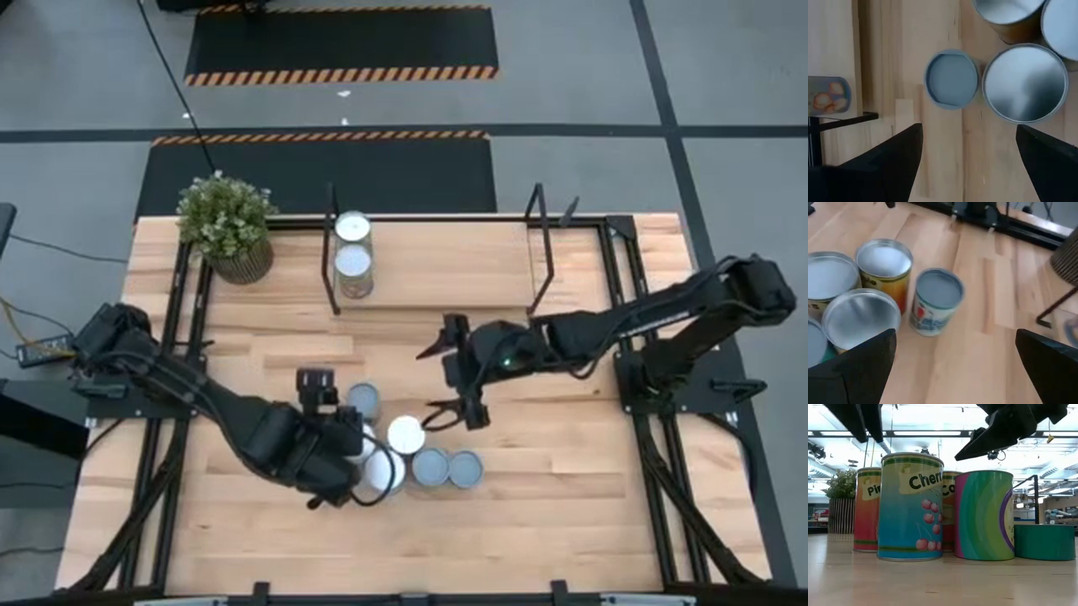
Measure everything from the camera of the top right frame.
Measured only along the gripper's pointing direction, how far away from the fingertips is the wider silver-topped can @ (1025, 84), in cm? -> The fingertips would draw even with the wider silver-topped can @ (1025, 84) after a forward move of 5.7 cm.
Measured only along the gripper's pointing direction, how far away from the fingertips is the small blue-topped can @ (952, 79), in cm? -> The fingertips would draw even with the small blue-topped can @ (952, 79) after a forward move of 10.4 cm.
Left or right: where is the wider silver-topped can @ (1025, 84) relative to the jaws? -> For alignment with the wider silver-topped can @ (1025, 84), the direction of travel is right.
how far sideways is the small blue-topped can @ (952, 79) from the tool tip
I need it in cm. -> Seen from the wrist camera, the small blue-topped can @ (952, 79) is offset from the fingertips by 1.5 cm left.
